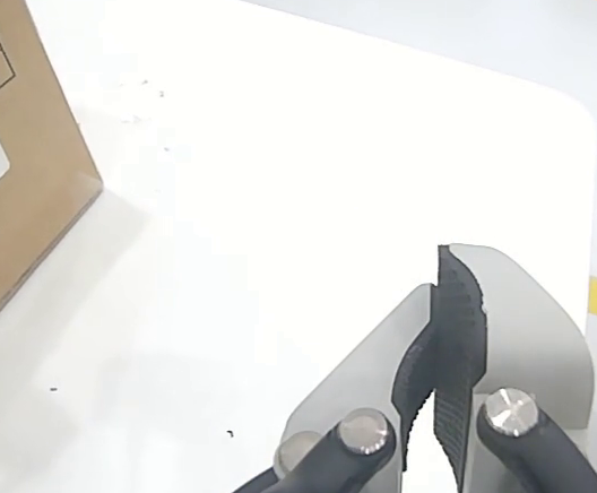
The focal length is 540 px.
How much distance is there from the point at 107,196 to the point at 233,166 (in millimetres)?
84

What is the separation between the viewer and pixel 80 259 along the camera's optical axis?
0.381 meters

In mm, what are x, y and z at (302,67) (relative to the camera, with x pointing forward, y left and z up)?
(506, -1, 156)

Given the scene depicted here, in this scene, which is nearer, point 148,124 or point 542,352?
point 542,352

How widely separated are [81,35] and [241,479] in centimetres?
41.2

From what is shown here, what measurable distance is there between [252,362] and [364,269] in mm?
95

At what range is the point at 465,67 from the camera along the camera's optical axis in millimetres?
510

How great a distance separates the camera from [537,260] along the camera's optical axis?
1.212ft

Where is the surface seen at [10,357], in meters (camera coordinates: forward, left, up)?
(0.340, 0.157, -0.063)

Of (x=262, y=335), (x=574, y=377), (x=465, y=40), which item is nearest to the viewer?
(x=574, y=377)

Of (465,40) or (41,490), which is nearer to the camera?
(41,490)

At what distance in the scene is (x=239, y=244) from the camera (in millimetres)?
386

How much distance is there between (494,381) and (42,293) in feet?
1.068

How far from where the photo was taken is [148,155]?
43.9 centimetres

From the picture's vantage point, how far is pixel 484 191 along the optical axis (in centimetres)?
41.2

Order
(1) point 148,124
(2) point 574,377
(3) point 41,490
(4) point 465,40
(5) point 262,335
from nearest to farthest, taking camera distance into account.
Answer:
(2) point 574,377, (3) point 41,490, (5) point 262,335, (1) point 148,124, (4) point 465,40

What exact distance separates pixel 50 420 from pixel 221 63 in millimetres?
318

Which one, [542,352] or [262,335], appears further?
[262,335]

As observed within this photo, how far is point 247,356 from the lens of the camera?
334mm

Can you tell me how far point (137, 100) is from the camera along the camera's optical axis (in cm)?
47.7

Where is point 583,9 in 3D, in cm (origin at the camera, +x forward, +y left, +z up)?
(183.8, -99.9, 87.4)

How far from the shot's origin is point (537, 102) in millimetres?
479
